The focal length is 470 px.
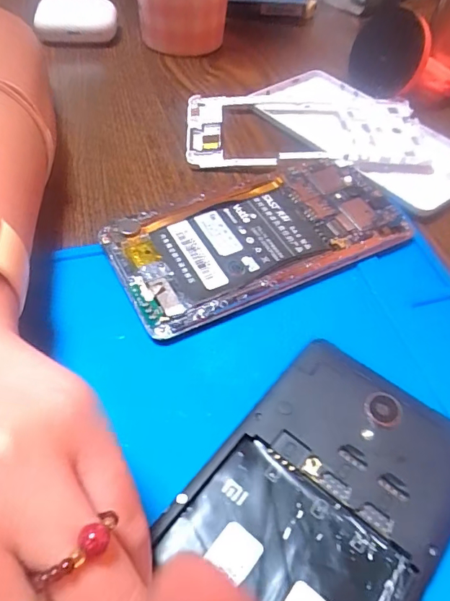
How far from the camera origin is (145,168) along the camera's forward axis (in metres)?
0.264

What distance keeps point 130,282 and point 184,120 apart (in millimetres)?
137

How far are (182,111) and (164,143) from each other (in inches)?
1.33

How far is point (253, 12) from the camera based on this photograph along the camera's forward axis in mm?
404

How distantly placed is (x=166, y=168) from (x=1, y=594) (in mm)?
220

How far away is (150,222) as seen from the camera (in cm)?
22.3

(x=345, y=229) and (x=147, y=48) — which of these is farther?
(x=147, y=48)

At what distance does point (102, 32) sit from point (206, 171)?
6.47 inches

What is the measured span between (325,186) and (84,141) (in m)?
0.143

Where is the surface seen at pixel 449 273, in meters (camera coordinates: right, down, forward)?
(0.108, -0.013, 0.226)

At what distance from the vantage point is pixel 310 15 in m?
0.407

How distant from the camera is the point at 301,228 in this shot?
0.228 meters

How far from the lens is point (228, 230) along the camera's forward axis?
0.224 metres

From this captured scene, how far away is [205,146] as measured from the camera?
0.276 meters

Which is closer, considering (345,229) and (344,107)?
(345,229)

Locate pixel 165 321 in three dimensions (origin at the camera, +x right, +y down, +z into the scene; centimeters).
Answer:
(-2.4, 0.8, 18.9)

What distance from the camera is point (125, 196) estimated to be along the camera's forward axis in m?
0.248

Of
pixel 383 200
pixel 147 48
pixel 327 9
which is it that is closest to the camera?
pixel 383 200

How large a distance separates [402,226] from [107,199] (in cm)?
15.2

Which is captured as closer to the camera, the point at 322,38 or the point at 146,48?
the point at 146,48

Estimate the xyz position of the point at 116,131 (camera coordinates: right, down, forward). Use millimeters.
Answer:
(-67, -104, 288)

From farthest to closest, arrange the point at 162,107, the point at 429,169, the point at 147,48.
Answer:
the point at 147,48
the point at 162,107
the point at 429,169

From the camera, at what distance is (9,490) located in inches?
3.47
